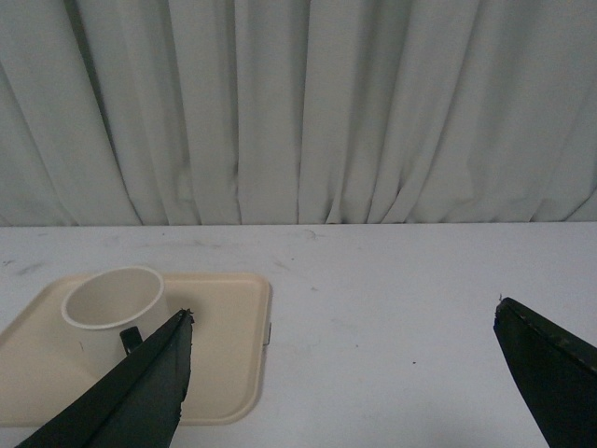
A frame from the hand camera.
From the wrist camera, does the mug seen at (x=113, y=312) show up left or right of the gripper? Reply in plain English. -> The mug seen at (x=113, y=312)? left.
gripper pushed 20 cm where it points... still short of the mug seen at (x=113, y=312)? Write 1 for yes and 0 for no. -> 1
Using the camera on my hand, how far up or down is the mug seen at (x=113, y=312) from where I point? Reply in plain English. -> Jog 23.0 cm down.
